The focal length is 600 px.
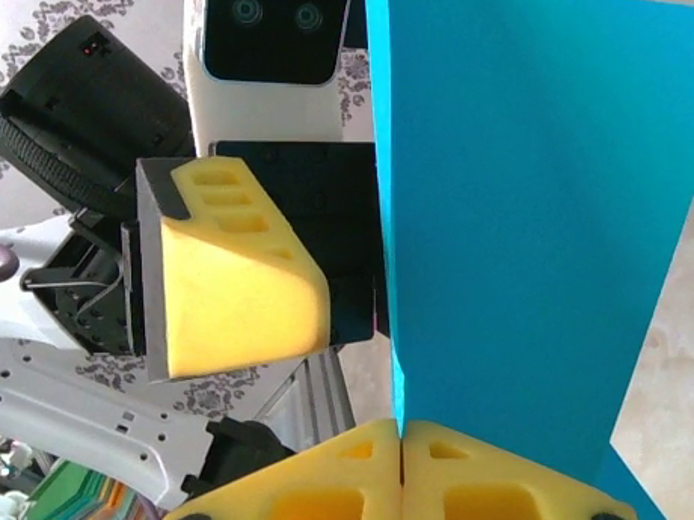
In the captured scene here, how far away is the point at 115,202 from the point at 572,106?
201 millimetres

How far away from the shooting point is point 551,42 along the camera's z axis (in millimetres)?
95

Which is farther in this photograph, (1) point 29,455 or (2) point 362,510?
(1) point 29,455

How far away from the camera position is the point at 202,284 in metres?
0.119

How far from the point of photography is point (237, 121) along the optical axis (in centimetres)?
18.3

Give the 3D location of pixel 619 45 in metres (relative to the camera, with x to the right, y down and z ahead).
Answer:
(0.045, -0.036, 0.093)

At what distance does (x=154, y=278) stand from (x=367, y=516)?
8.2 cm

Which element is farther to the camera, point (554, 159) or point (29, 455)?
point (29, 455)

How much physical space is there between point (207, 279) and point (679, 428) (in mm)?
323

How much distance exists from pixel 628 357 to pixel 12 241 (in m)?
0.333

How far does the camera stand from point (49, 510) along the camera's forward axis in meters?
0.866

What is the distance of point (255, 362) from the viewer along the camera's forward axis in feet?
0.391

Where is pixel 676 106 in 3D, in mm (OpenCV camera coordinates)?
(56, -26, 95)

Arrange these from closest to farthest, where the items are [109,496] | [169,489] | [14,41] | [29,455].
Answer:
[169,489] < [14,41] < [109,496] < [29,455]

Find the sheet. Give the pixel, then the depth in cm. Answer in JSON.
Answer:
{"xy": [531, 192], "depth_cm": 10.3}

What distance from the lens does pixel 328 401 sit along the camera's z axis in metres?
0.715

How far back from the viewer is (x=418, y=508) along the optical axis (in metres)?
0.067

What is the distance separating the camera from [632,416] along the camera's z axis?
365 millimetres
